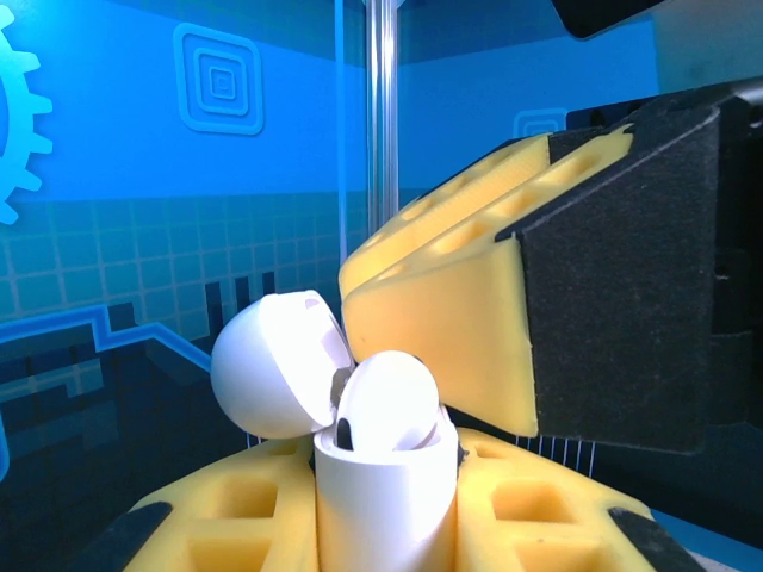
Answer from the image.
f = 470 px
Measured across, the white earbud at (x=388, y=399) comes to 1.5 centimetres.
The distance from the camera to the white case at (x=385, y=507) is 6.1 centimetres.
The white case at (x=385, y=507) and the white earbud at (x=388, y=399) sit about 1.4 centimetres from each other.
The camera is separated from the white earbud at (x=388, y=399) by 6.7 centimetres.
